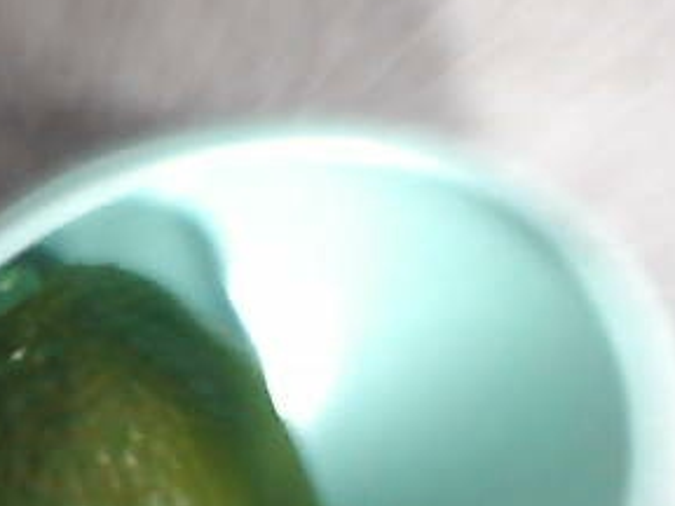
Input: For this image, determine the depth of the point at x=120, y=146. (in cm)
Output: 17.5 centimetres
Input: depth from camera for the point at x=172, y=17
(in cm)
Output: 17.0 centimetres
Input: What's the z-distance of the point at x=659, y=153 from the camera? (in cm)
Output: 20.9 centimetres
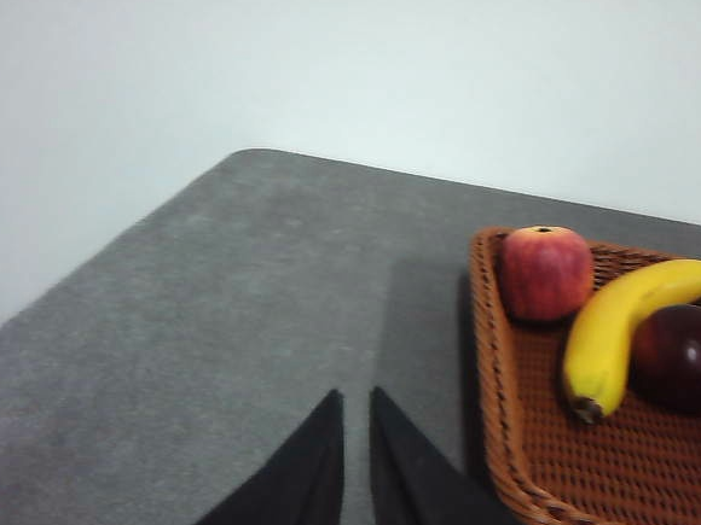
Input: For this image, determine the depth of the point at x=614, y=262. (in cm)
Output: 45.2 centimetres
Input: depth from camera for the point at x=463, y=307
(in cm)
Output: 46.0 centimetres
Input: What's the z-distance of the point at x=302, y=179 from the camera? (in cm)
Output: 68.3 centimetres
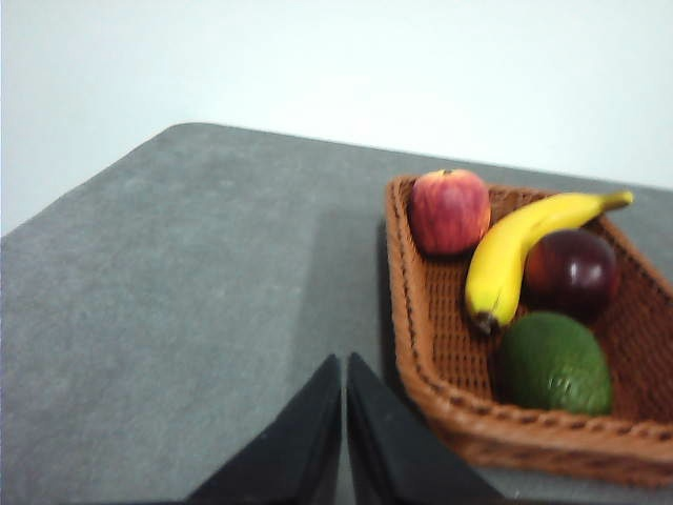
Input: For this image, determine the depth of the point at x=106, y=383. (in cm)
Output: 27.3 centimetres
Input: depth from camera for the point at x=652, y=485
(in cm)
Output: 25.7 centimetres
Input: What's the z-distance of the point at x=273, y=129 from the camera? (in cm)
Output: 72.6 centimetres
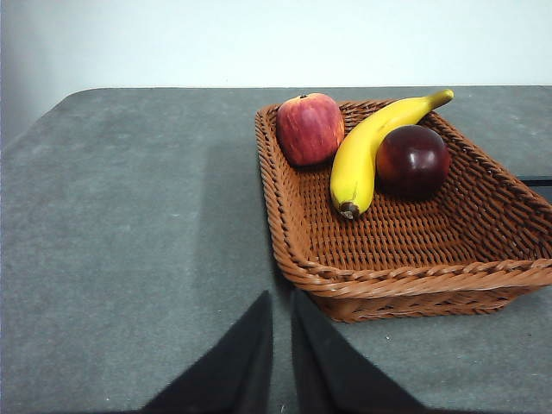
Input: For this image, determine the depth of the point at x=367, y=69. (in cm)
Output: 71.5 centimetres
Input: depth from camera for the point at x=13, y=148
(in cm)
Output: 47.8 centimetres
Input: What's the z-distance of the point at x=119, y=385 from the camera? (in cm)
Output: 22.1 centimetres
